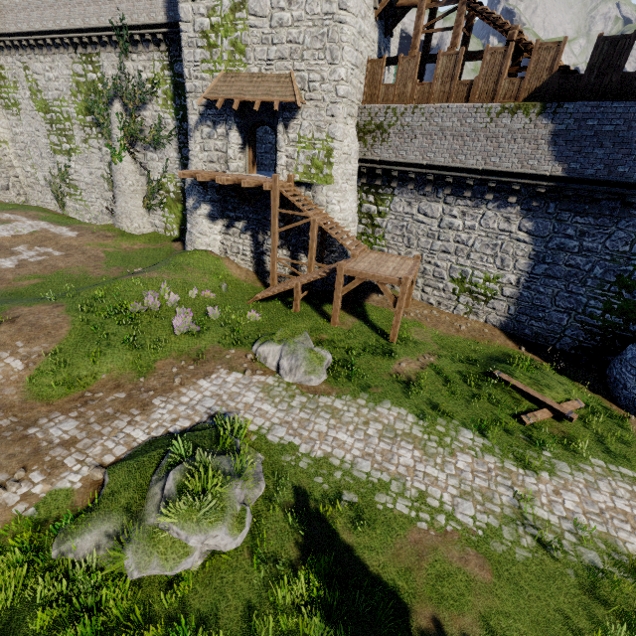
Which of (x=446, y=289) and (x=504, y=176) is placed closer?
(x=504, y=176)

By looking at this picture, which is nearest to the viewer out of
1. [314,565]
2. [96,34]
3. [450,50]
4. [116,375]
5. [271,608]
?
[271,608]

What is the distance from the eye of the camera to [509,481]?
29.9ft

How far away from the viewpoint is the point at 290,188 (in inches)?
671

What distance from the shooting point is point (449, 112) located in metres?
14.8

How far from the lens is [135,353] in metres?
12.6

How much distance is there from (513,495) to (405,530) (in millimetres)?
3422

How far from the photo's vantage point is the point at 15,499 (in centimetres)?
739

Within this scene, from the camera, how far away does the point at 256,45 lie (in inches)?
630

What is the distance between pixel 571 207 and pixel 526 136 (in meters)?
3.58

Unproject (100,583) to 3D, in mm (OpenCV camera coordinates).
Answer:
(-4249, 5202, 6223)

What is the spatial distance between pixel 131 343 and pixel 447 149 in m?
16.8

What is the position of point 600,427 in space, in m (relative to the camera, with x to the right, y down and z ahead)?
(10.15, 3.94, 11.41)

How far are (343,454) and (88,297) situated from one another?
45.3ft

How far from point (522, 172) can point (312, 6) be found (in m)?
12.0

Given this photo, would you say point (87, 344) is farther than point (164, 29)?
No

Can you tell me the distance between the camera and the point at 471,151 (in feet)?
48.5

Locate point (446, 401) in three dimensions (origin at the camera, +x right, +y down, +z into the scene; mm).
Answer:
(4840, 3158, 11961)

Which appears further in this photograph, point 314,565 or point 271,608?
point 314,565

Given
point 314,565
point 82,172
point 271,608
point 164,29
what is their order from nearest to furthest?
point 271,608
point 314,565
point 164,29
point 82,172

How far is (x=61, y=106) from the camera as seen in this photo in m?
26.3

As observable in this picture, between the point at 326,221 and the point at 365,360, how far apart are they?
7.61 meters

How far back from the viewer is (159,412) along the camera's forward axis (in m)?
10.3
